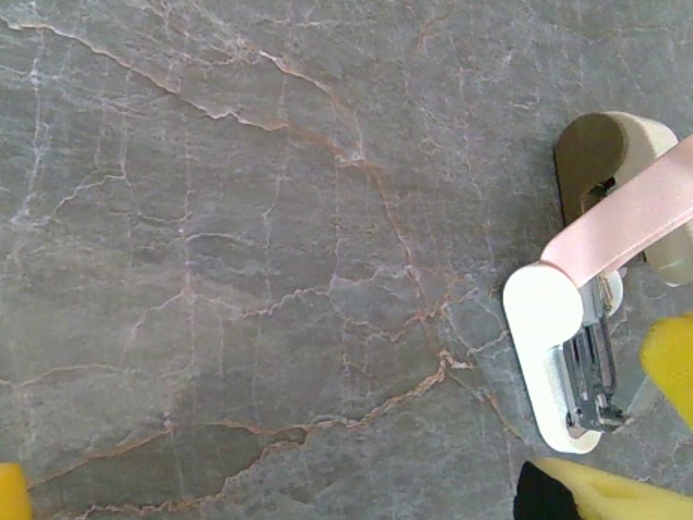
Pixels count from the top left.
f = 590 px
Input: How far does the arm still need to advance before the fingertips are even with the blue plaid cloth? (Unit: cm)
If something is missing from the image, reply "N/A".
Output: N/A
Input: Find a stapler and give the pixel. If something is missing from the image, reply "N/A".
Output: 572,365
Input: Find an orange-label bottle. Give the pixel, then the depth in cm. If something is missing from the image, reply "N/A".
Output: N/A
